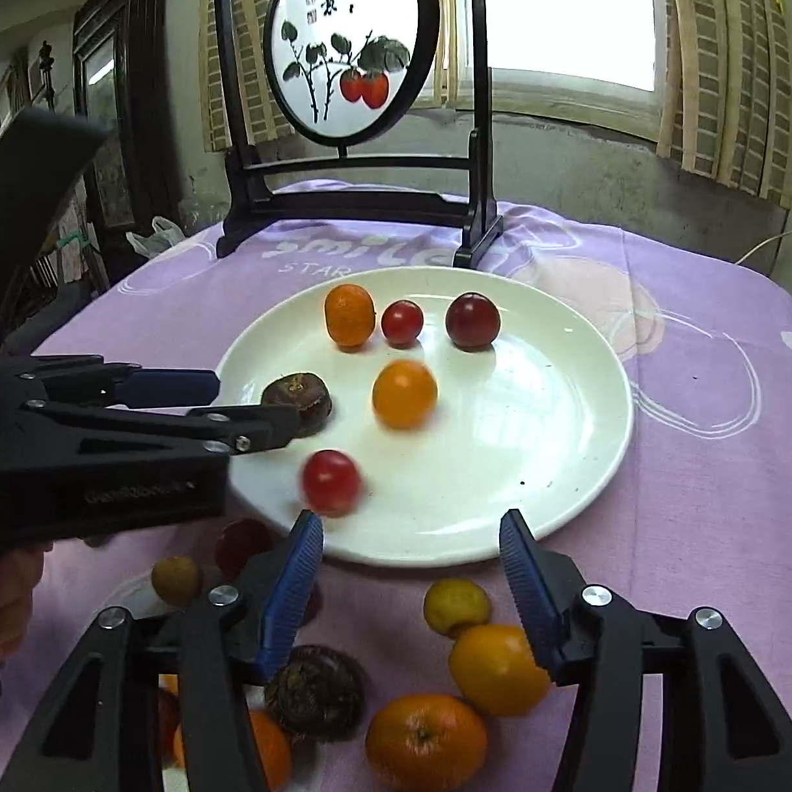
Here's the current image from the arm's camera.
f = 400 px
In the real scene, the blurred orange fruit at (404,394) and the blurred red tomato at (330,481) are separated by 6.7 centimetres, point to point.
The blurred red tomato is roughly 2.9 centimetres across.
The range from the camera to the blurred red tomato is 18.0 centimetres.
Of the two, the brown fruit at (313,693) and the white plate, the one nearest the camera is the brown fruit.
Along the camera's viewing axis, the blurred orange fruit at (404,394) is 22.0 centimetres out.
